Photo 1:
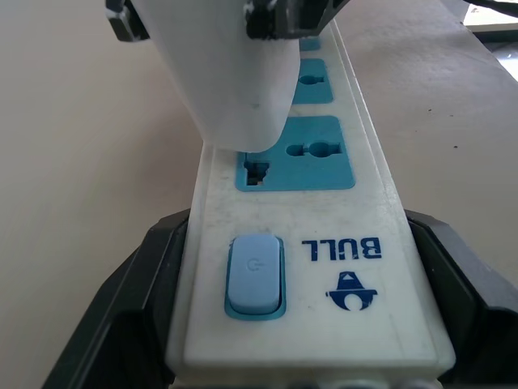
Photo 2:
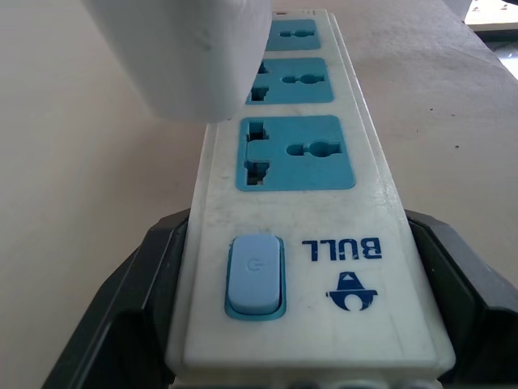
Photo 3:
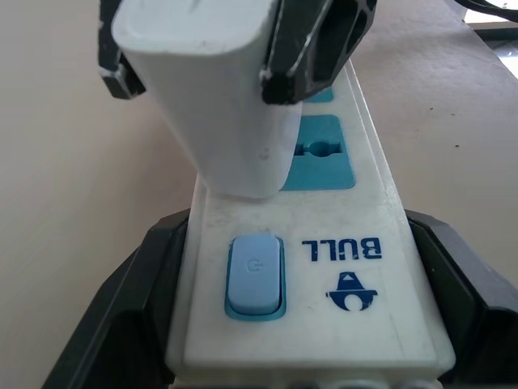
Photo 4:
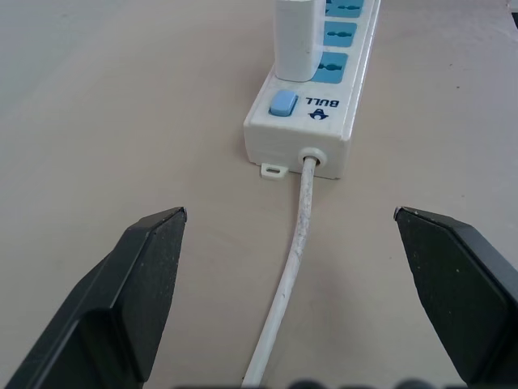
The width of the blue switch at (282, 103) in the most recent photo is 0.012 meters.
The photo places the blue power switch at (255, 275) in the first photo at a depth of 0.068 meters.
